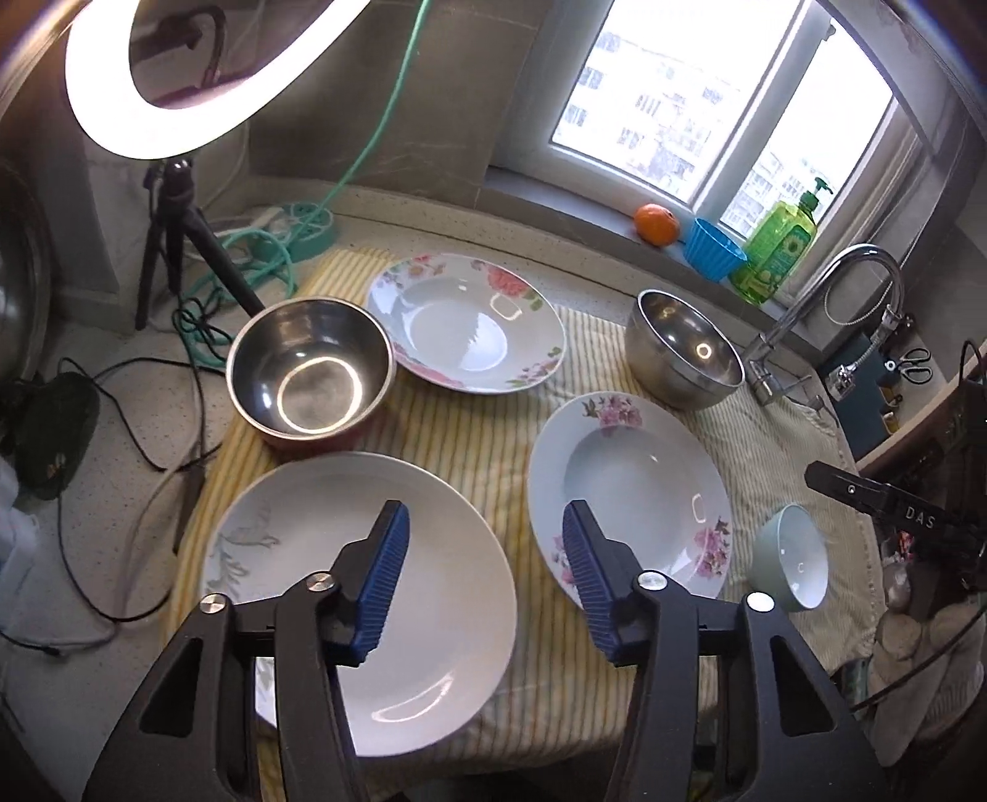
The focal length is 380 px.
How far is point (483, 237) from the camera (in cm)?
50.2
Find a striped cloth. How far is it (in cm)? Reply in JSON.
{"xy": [469, 433], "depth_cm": 28.7}
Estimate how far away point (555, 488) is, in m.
0.256
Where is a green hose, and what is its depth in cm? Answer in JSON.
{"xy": [260, 253], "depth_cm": 35.2}
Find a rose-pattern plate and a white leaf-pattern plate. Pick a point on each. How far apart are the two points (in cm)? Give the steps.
Rose-pattern plate: pixel (462, 321), depth ≈ 34.8 cm
White leaf-pattern plate: pixel (321, 556), depth ≈ 20.6 cm
Difference across the image ≈ 19.0 cm
Depth difference = 34.8 - 20.6 = 14.2 cm
Total distance = √(difference across the image² + depth difference²) = √(19.0² + 14.2²) = 23.7 cm
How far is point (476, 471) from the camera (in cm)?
27.4
